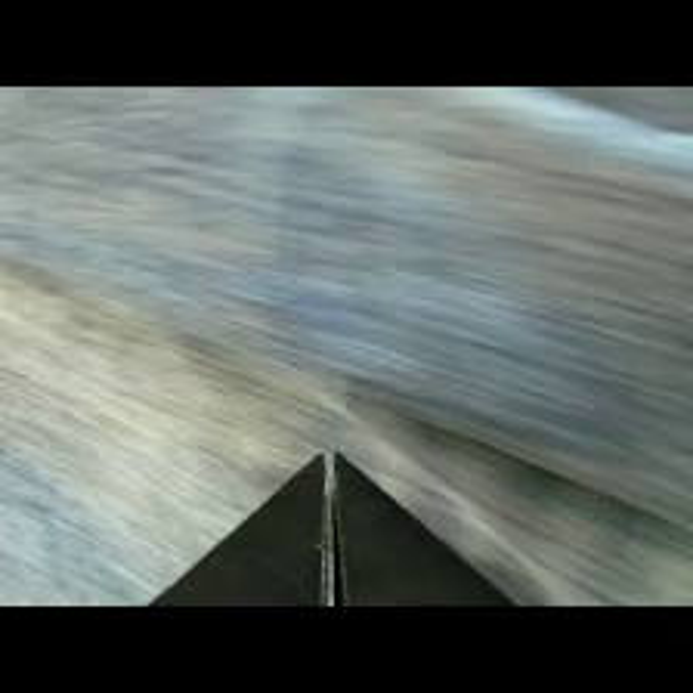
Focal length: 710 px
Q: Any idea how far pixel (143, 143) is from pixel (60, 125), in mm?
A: 19 millimeters
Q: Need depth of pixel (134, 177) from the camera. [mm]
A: 161 millimeters
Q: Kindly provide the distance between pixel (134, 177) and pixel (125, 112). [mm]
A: 14 millimeters
